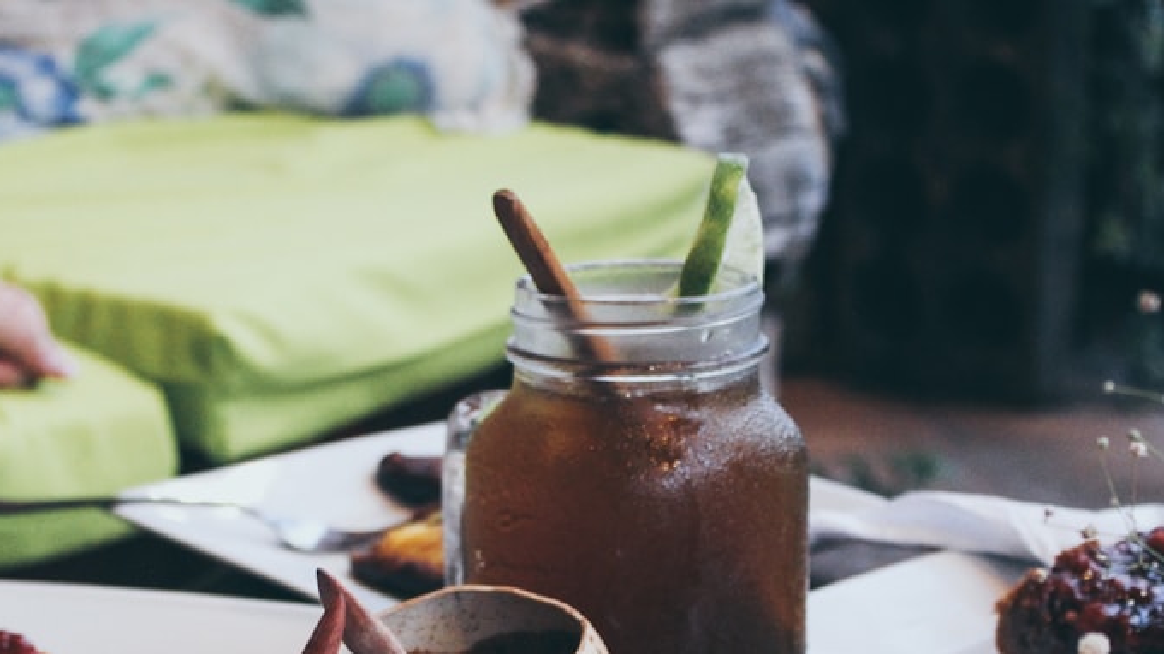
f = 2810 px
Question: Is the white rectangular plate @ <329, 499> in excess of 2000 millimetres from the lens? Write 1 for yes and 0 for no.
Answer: 0

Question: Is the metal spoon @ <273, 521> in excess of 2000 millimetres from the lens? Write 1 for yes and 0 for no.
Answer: 0

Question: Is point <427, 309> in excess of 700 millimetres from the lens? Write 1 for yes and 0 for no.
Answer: 1

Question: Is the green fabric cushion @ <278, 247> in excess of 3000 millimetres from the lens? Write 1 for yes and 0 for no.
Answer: 0

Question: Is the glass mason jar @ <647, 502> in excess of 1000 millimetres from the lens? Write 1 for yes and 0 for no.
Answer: 0

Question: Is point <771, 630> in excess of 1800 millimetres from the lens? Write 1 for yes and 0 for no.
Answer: 0

